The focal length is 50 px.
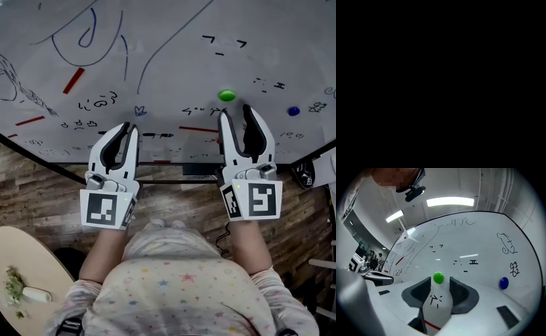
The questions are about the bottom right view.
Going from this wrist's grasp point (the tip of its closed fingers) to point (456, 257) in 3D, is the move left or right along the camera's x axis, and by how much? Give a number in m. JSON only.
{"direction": "right", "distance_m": 0.054}

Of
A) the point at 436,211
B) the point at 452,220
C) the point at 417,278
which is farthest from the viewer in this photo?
the point at 436,211

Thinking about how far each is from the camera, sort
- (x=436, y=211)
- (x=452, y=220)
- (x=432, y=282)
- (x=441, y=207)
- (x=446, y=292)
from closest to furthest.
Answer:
1. (x=446, y=292)
2. (x=432, y=282)
3. (x=452, y=220)
4. (x=441, y=207)
5. (x=436, y=211)

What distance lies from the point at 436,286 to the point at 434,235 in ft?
0.73

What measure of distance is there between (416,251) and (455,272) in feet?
0.65

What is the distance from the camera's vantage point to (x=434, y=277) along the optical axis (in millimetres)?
128

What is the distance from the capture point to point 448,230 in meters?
0.23

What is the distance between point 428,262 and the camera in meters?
0.17

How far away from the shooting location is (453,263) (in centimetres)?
13.9

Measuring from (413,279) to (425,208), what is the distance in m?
2.50

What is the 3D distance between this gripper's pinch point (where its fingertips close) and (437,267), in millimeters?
43

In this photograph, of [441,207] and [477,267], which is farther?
[441,207]

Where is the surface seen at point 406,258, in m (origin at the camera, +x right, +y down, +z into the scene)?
(-0.182, 0.033, 0.230)

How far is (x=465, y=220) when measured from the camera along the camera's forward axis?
238 millimetres

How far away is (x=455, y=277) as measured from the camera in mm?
118

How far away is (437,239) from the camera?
22.1 cm

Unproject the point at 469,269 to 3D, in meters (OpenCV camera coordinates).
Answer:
(0.074, 0.045, 0.116)

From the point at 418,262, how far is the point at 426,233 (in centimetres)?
19.3

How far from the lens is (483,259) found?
0.369 feet

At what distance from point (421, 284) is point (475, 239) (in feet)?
0.66

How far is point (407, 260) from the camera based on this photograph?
0.22 meters

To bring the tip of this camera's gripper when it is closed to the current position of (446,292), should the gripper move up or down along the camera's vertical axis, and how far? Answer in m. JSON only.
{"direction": "down", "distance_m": 0.049}

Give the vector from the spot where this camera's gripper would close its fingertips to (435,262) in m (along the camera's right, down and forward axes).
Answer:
(-0.011, -0.019, 0.055)

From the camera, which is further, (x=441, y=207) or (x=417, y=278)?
(x=441, y=207)

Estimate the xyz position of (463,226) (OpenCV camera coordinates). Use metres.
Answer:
(0.107, -0.122, 0.212)

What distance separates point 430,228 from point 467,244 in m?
0.25

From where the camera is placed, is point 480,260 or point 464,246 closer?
point 480,260
